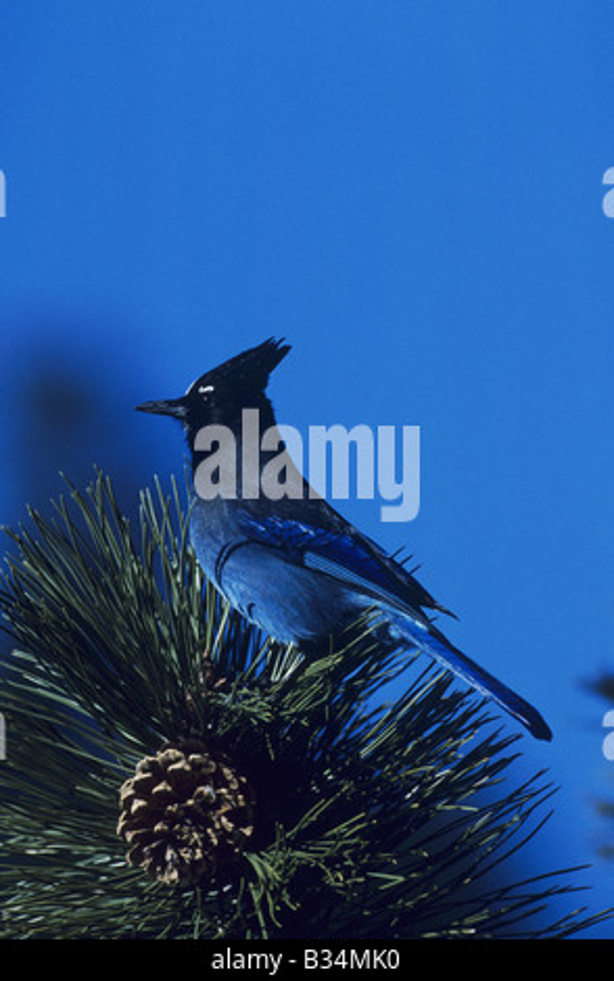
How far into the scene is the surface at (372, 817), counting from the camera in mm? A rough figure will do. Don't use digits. Nine hundred thirty-nine millimetres
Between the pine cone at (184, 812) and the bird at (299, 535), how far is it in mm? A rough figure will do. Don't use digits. One hundred eighty-nine millimetres
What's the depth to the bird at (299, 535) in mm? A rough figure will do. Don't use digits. One thousand thirty-three millimetres
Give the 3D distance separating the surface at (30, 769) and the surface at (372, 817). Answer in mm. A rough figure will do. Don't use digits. One hundred seventy-one millimetres
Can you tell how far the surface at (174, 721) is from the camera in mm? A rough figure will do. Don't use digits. Nine hundred forty-six millimetres
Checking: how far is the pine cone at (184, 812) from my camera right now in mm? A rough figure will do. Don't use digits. Nine hundred eight millimetres
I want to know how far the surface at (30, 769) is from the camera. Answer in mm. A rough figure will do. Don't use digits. Nine hundred thirty-six millimetres
